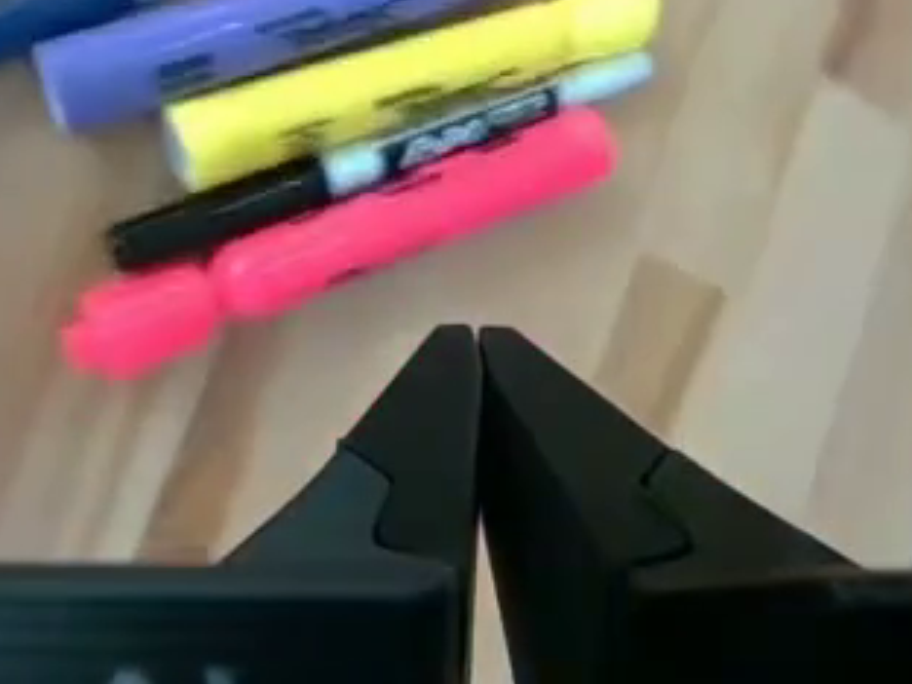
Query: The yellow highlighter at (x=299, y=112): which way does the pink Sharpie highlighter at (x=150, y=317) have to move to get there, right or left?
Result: right
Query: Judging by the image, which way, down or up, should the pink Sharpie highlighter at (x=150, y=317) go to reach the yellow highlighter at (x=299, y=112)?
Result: up
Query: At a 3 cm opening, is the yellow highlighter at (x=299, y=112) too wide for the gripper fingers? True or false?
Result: false
